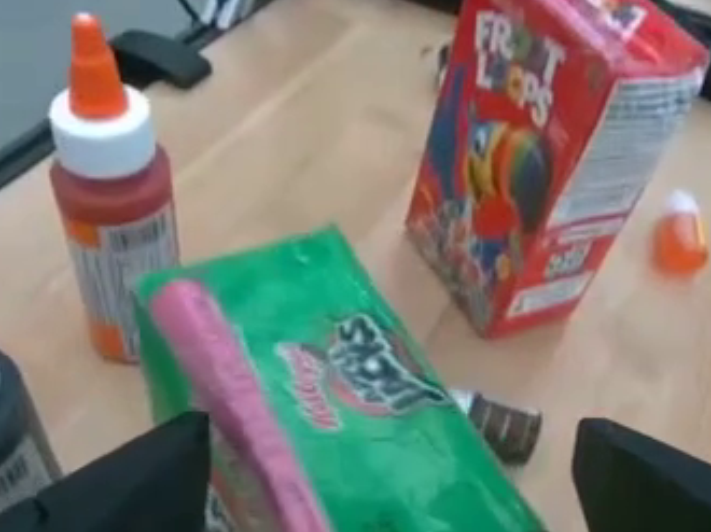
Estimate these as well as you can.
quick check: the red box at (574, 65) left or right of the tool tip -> right
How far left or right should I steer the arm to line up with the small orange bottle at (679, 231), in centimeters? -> 13.9 cm right
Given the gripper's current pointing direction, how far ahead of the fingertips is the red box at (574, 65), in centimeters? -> 11.8 cm
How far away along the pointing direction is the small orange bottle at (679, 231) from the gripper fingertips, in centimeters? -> 20.8 cm
